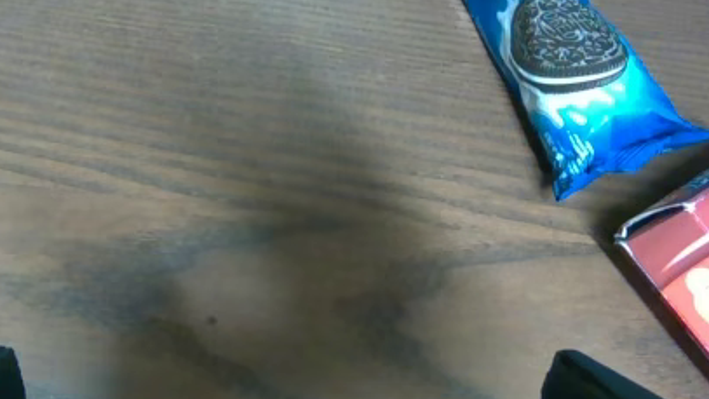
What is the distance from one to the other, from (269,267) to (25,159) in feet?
0.33

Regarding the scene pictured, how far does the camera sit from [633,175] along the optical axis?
243 mm

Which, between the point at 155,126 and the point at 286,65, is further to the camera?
the point at 286,65

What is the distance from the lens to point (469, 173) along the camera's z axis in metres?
0.23

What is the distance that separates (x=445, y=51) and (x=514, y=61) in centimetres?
3.4

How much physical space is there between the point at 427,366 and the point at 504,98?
0.12m

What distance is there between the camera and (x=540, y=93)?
21.9 cm

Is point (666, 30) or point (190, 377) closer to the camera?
point (190, 377)

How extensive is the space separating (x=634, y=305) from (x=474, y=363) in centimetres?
6.6

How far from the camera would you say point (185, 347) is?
0.608 ft

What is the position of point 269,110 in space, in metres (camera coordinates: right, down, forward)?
(-0.035, -0.036, 0.225)

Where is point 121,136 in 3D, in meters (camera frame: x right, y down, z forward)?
(-0.090, -0.024, 0.209)

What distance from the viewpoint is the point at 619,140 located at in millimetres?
211

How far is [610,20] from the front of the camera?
276 mm

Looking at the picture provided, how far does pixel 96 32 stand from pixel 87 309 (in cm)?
11.7

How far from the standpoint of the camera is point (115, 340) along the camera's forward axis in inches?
7.15

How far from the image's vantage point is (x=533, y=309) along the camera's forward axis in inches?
8.41

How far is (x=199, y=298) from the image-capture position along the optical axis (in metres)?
0.19

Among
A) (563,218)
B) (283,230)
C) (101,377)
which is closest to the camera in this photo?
(101,377)

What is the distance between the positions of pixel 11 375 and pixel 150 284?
103mm

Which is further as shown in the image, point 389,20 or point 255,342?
point 389,20

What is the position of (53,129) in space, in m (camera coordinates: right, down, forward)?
(-0.117, -0.027, 0.205)

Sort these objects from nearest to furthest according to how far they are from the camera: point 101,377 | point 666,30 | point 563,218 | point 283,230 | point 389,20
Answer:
1. point 101,377
2. point 283,230
3. point 563,218
4. point 389,20
5. point 666,30
